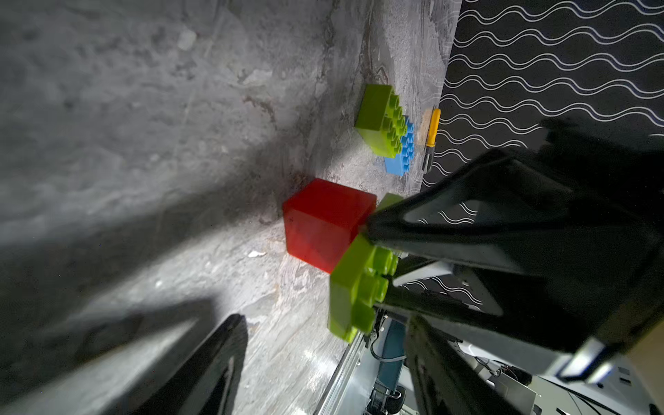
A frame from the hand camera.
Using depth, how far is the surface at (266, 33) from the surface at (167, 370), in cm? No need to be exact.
Somewhere around 12 centimetres.
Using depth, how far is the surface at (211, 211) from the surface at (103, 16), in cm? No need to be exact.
Somewhere around 5 centimetres.
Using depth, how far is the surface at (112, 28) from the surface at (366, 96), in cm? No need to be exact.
Somewhere around 15 centimetres.
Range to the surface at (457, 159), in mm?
Somewhere near 622 millimetres.
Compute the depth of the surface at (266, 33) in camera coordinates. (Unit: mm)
Looks like 83 millimetres.
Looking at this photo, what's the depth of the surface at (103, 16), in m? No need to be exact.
It's roughly 0.05 metres from the lens.
